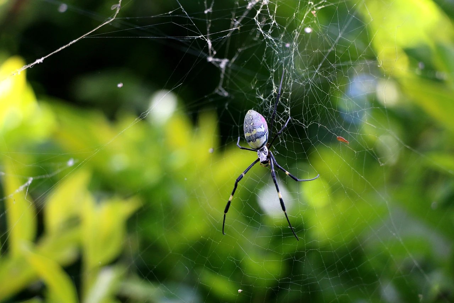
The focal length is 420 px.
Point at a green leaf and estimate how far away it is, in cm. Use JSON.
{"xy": [66, 200], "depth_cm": 28.3}
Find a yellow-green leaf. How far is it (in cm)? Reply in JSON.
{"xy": [18, 210], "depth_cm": 26.8}
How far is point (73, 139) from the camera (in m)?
0.314
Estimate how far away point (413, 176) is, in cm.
29.9
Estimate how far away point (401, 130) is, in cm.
31.6
